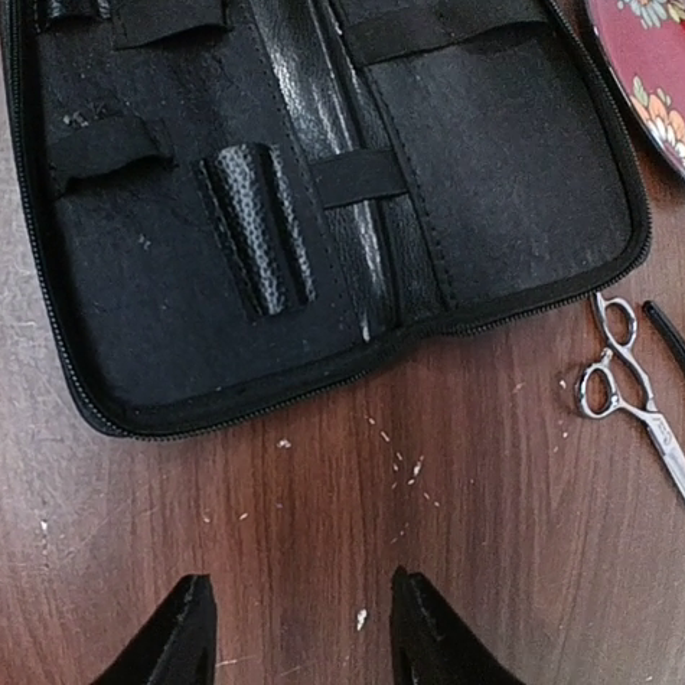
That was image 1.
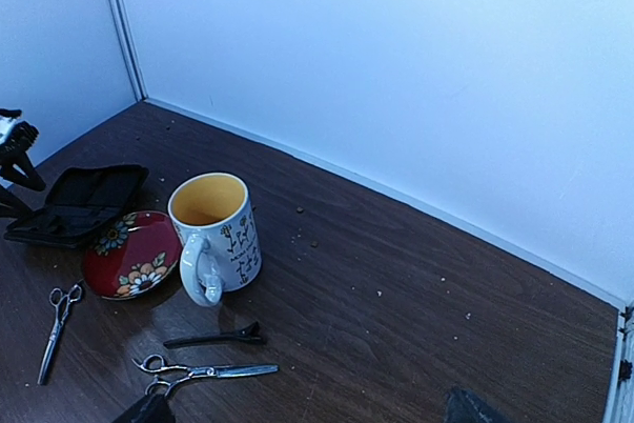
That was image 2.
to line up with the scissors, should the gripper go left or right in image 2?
Left
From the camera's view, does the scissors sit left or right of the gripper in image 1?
Right
